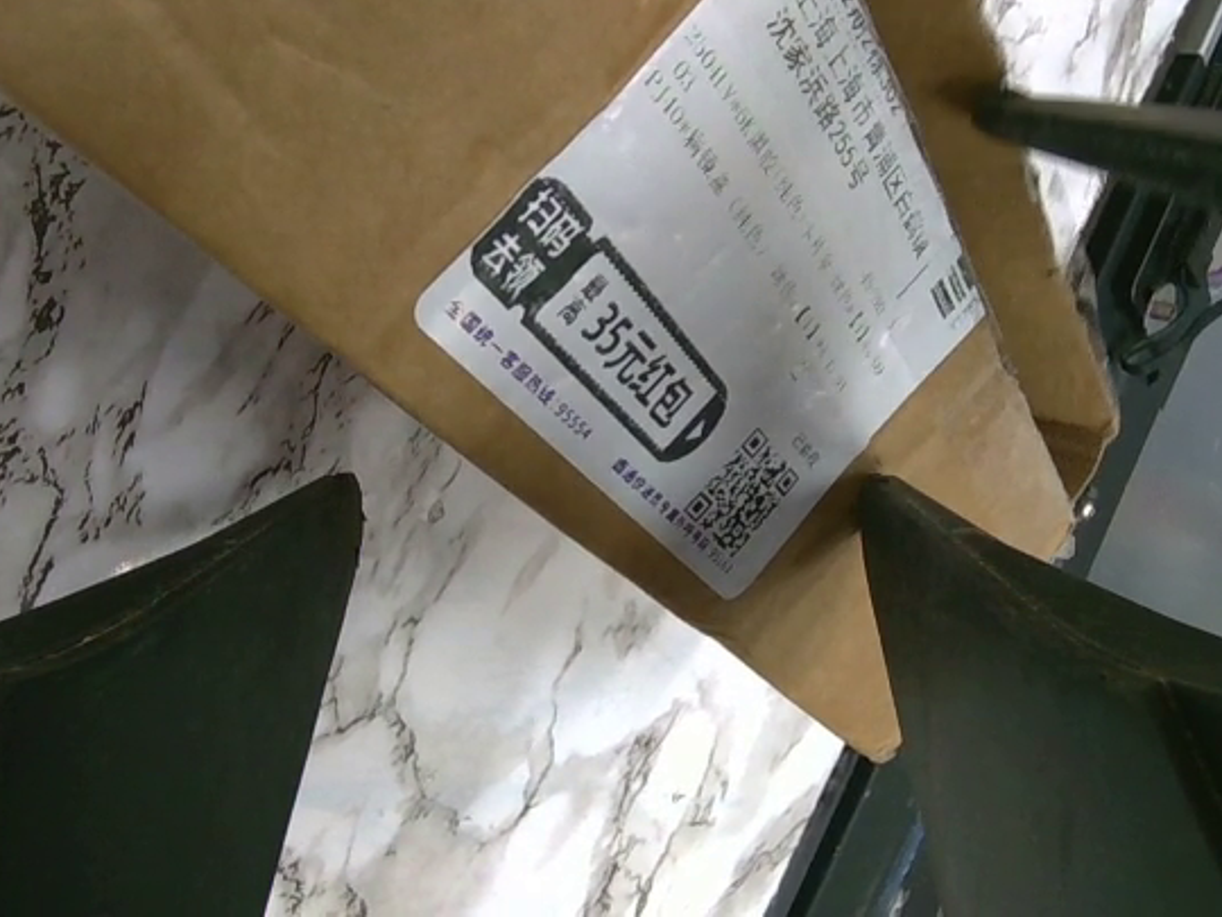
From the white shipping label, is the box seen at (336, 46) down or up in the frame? Up.
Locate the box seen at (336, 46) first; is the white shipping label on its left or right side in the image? Right.
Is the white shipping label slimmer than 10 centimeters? Yep.
